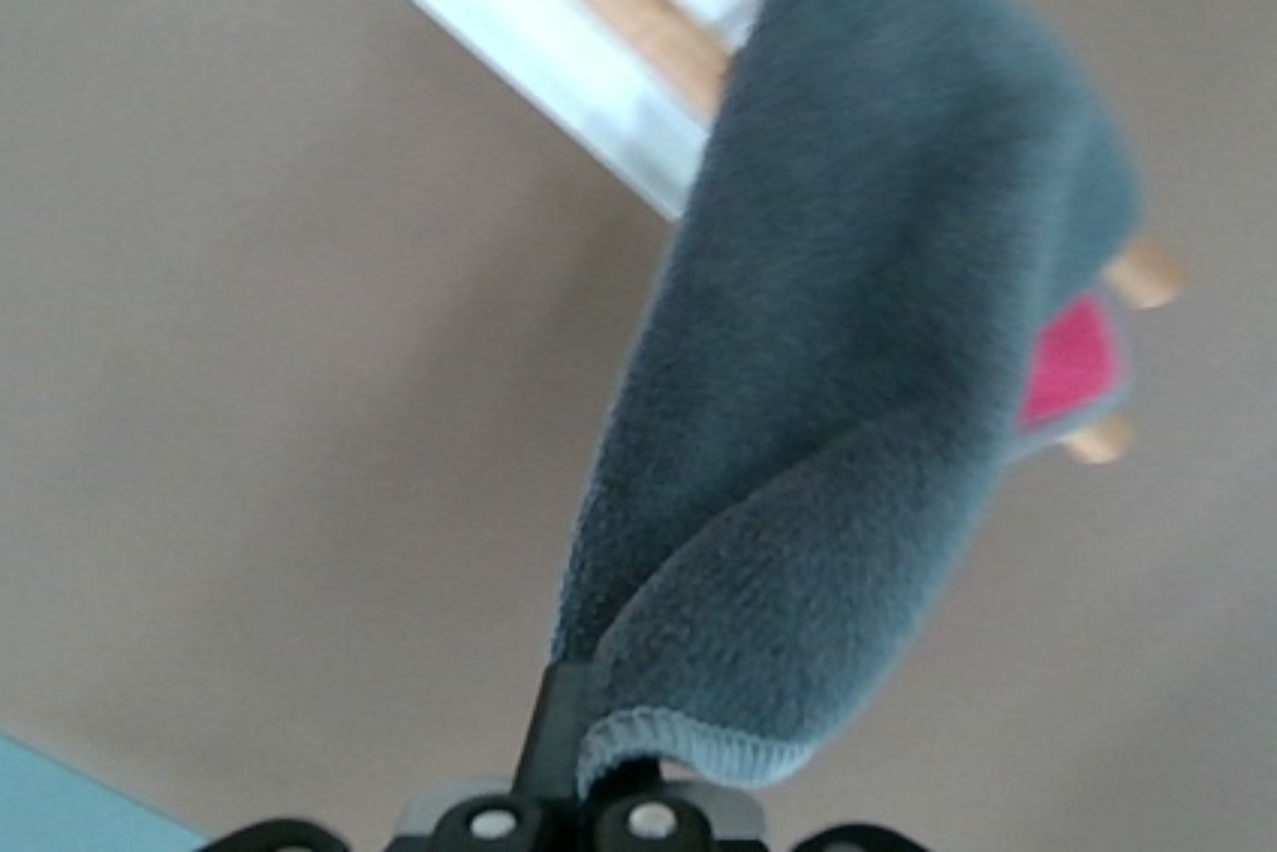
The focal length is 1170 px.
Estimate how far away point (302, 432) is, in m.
0.381
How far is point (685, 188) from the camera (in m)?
0.376
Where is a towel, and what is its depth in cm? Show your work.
Position in the image: (917, 185)
Endpoints: (654, 298), (1017, 427)
Size in the image = sqrt((1017 - 654)^2 + (427 - 298)^2) = 385 px
Physical size ≈ 5.8 cm
Distance = focal length * physical size / size in the image = 1170 * 5.8 / 385 = 17.6 cm
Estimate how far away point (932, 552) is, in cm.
16.0
